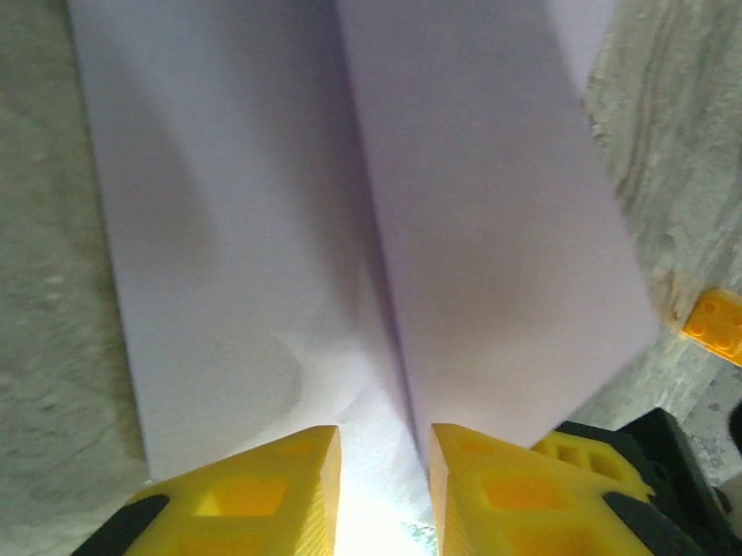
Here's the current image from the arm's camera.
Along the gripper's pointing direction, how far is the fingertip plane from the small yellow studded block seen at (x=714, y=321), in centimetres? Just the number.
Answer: 18.7
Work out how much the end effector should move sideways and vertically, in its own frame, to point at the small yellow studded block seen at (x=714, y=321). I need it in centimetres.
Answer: right 21.7 / down 8.0
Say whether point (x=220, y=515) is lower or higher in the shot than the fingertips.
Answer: lower
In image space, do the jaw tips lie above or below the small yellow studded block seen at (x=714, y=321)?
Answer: below
